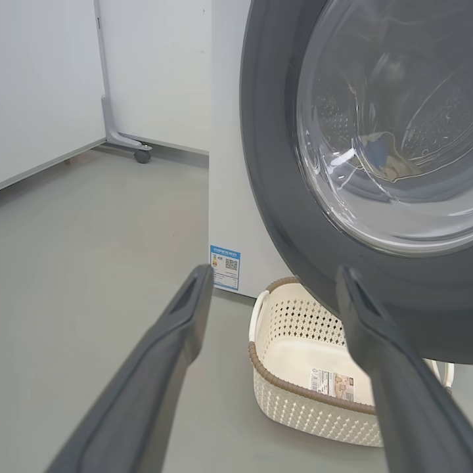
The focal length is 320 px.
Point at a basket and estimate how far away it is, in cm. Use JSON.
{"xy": [299, 407], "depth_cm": 42.8}
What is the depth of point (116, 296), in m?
0.70
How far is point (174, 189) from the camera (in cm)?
113.3
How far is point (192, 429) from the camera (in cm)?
48.5
